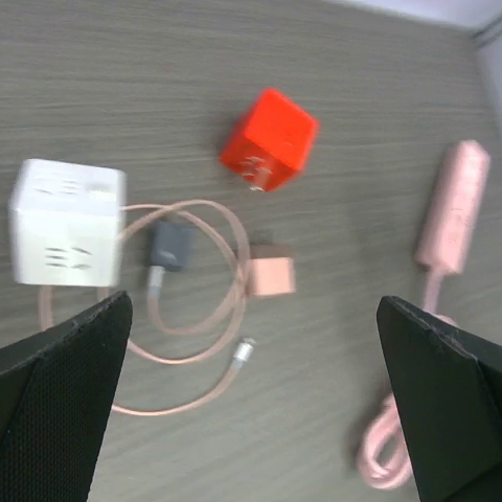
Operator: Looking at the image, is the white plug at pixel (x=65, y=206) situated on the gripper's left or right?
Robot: Pretty sure it's left.
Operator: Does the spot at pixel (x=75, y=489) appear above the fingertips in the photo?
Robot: No.
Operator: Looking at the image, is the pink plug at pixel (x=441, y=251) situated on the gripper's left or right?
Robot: Pretty sure it's right.
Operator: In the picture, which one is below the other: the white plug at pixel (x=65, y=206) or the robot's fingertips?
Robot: In the picture, the robot's fingertips are below the white plug at pixel (x=65, y=206).
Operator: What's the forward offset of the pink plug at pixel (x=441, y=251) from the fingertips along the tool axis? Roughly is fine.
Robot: Close to 0.22 m.
